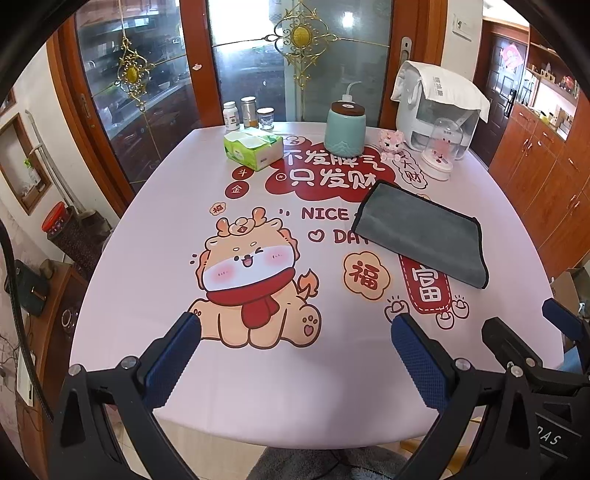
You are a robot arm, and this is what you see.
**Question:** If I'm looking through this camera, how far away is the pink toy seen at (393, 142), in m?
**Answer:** 0.529m.

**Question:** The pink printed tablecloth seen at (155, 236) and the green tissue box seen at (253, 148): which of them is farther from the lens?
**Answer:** The green tissue box.

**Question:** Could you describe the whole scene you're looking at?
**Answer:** Two black grippers reach in over a table covered with a pale pink tablecloth printed with a cartoon animal in a red scarf. A dark grey cloth lies on it, and a tissue box, a teal container and other small items stand toward the far side. Behind the table are glass-paned doors with wooden frames and, to the right, wooden cabinets.

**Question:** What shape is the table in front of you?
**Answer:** The table has a rounded outline.

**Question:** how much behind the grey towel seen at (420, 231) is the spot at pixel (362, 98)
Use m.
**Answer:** 0.266m.

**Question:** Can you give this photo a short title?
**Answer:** Grippers over a cartoon-print tablecloth

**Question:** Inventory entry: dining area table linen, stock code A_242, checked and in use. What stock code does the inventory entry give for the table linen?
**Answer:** The stock code for the table linen is A_242.

